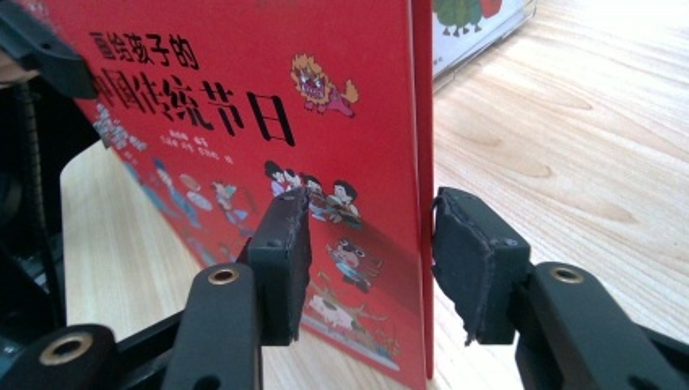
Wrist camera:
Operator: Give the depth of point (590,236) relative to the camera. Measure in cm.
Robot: Roughly 19.8 cm from the viewpoint.
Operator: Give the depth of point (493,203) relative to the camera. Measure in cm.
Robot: Roughly 22.9 cm from the viewpoint.
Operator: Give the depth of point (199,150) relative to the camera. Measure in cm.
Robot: Roughly 14.6 cm from the viewpoint.
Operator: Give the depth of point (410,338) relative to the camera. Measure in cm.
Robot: Roughly 14.4 cm from the viewpoint.
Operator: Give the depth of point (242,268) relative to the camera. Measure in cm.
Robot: Roughly 6.8 cm from the viewpoint.
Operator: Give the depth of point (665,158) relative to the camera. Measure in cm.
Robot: Roughly 21.0 cm from the viewpoint.
